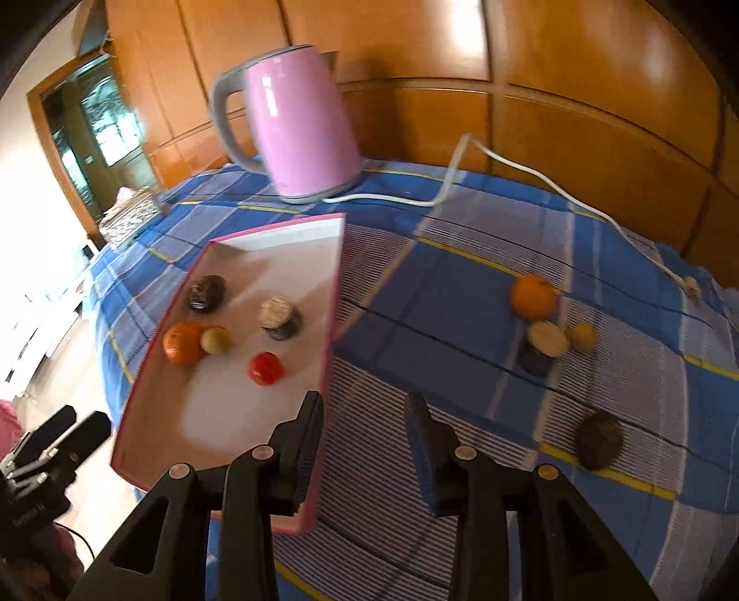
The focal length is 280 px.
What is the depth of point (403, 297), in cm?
24.5
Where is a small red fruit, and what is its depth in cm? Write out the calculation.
Location: (265, 366)
Opposite edges: (255, 355), (275, 382)
Size in pixels = sqrt((275 - 255)^2 + (382 - 355)^2) = 34 px
Actual size: about 2.4 cm
Depth = focal length * actual size / size in pixels = 280 * 2.4 / 34 = 19.8 cm
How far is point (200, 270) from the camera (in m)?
0.30
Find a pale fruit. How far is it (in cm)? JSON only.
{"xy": [216, 341], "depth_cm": 21.6}
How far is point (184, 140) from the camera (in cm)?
72.7
